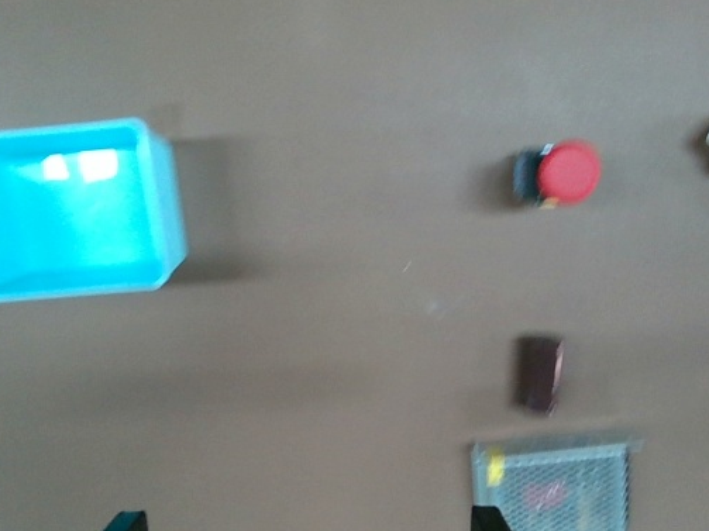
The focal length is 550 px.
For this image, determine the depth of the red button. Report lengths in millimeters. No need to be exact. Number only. 344
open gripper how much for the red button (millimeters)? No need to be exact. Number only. 40
